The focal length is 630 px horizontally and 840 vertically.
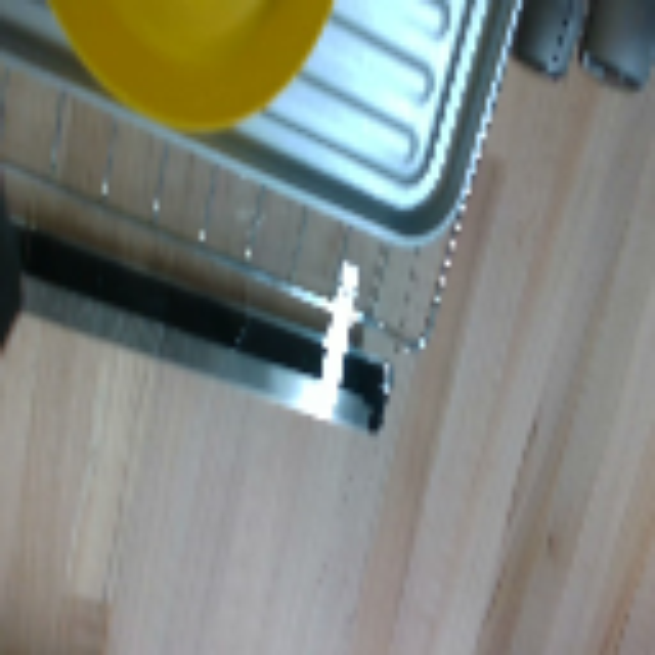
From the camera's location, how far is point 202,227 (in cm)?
37.8

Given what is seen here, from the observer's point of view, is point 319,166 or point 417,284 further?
point 417,284

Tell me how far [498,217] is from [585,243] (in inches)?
2.57

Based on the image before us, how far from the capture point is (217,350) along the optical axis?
15.15 inches

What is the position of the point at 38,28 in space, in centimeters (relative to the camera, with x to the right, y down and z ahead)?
(-12.5, -9.6, 27.4)

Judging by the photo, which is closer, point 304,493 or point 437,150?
point 437,150

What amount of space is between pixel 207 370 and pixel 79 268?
0.085 m

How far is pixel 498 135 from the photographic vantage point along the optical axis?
40.8 centimetres

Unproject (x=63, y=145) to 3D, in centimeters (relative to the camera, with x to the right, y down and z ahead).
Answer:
(-14.7, -7.5, 35.5)

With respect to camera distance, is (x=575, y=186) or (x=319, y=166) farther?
(x=575, y=186)

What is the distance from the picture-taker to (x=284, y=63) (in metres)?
0.249

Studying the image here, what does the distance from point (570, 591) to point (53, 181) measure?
16.67 inches

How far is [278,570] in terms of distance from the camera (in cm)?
44.0

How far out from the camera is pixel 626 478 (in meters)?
0.480

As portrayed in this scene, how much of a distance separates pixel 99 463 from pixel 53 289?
0.089 metres

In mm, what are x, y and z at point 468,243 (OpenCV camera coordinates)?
(93, -41, 420)

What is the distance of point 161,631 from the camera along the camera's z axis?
434 mm

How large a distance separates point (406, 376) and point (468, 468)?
7.3 cm

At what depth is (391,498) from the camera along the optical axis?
44.5 cm

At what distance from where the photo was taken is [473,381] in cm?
44.1
